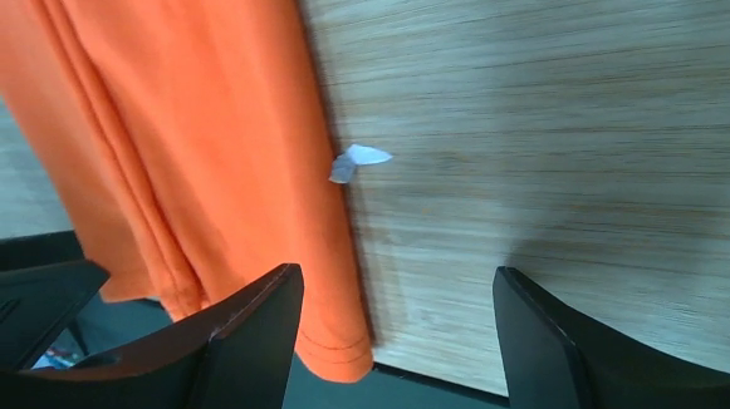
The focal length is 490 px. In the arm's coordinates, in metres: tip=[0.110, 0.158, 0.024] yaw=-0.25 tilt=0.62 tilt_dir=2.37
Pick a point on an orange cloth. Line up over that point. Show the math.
Orange cloth: at (160, 89)
Going straight down, the gripper lands at: (421, 247)
Offset right in the image ≈ -0.109 m
Offset up in the image ≈ 0.035 m
Image right, in the arm's axes = (cos(yaw), sin(yaw)) = (cos(-0.25), sin(-0.25)) = (0.969, -0.247)
Image up, in the arm's axes = (-sin(yaw), cos(yaw)) = (0.247, 0.969)
Move = offset right × image right + offset up × image up = -0.109 × (0.969, -0.247) + 0.035 × (0.247, 0.969) = (-0.097, 0.061) m
Target = tip + move = (0.110, 0.158) + (-0.097, 0.061) = (0.013, 0.219) m
Distance to move = √((-0.097)² + 0.061²) = 0.115 m
Lined up to begin with (within 0.02 m)? 0.115 ≥ 0.02, so no
